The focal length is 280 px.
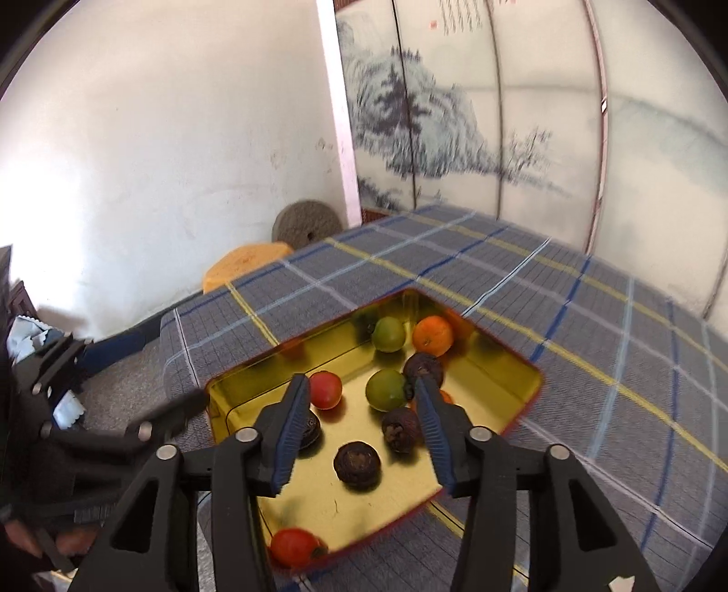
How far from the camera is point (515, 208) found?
0.95 m

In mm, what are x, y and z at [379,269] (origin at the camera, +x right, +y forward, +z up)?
(27, 441, 64)

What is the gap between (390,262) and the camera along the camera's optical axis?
453mm

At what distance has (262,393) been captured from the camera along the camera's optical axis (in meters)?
0.26

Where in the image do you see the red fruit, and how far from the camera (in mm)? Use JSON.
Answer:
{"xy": [324, 389], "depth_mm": 229}

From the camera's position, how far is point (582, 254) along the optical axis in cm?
43.8

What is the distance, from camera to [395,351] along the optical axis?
0.954 ft

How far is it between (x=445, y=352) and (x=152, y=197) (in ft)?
5.20

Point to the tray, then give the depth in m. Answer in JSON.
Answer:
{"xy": [523, 369], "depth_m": 0.202}

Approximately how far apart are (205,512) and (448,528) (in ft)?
0.62

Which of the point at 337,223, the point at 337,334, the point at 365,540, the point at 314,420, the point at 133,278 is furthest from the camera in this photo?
the point at 337,223

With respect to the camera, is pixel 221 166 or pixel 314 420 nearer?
pixel 314 420

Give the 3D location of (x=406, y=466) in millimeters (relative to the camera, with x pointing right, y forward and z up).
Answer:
(34, 190, -120)

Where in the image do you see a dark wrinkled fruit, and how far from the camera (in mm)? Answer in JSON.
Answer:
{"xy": [357, 463], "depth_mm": 175}

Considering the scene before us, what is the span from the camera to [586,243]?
660 mm

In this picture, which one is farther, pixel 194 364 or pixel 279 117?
pixel 279 117

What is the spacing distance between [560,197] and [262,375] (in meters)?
0.99

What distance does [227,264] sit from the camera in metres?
0.93

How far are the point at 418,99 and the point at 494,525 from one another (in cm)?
147.2

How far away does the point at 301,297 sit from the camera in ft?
1.31
